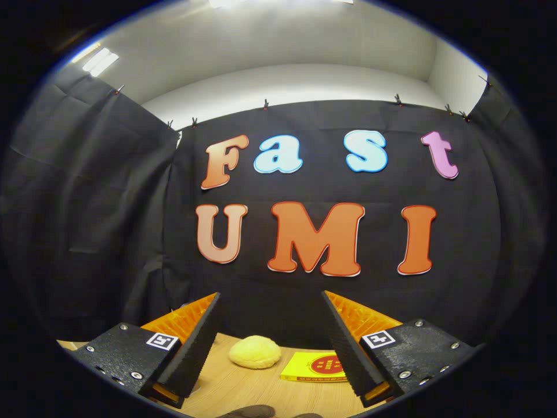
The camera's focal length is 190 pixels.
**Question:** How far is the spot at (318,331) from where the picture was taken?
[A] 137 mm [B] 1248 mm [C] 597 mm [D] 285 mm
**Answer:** C

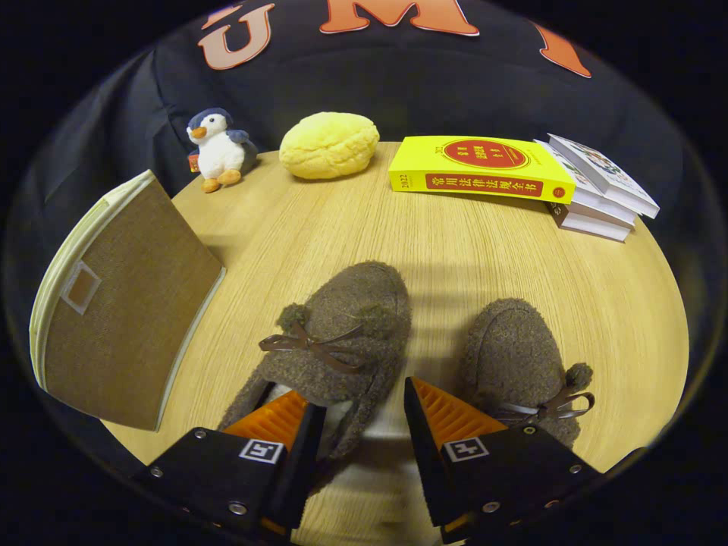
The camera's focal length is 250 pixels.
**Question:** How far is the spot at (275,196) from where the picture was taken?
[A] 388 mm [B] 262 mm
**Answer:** A

